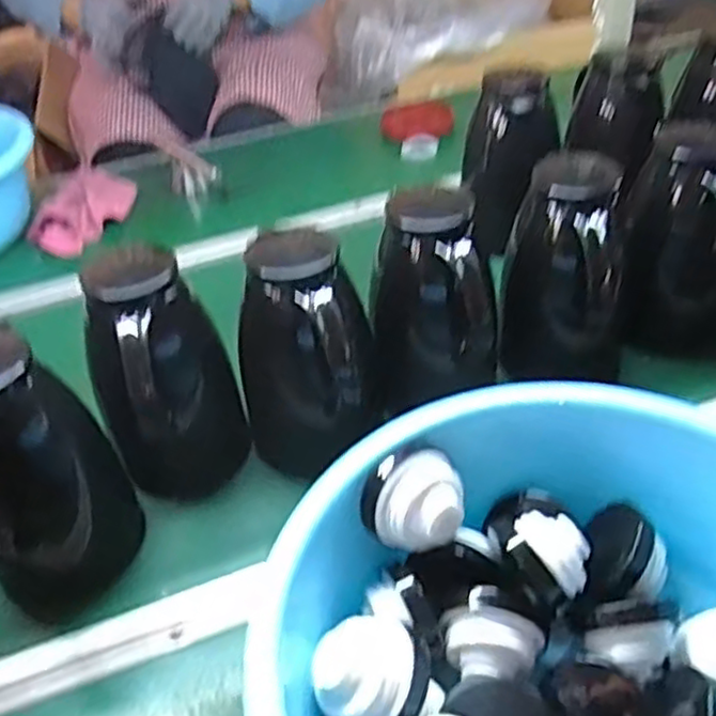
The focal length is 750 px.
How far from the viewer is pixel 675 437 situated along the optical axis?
0.531 metres

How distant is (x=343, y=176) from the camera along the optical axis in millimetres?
1166

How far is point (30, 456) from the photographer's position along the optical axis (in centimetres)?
59.2

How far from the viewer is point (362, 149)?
1.200 m

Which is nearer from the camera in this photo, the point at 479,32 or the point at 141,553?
the point at 141,553

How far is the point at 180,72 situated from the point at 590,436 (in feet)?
3.453

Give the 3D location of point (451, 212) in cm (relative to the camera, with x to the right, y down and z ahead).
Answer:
(8.0, -12.5, 64.0)

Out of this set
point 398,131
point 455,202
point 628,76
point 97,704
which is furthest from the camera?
point 398,131

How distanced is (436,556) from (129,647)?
0.247 m

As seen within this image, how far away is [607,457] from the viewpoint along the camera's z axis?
0.570m

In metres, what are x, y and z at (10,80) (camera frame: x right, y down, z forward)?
(-0.728, -0.581, 1.566)

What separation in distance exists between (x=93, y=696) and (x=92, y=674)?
15 mm

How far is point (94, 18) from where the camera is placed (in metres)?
1.219

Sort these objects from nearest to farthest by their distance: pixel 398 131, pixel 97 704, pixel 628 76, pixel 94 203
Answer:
pixel 97 704, pixel 628 76, pixel 94 203, pixel 398 131

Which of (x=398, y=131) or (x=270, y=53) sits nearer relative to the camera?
(x=398, y=131)

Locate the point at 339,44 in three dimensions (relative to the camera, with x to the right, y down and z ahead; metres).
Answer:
(-0.036, -0.600, 1.431)

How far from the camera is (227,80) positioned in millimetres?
1310

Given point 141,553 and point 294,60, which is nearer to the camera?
point 141,553

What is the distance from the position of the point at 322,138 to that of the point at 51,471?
2.605 feet

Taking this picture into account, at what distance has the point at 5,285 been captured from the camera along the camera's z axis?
988 millimetres

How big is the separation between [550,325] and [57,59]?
123.7cm

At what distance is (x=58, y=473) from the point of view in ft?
2.001

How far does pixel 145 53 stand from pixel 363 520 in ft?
3.459
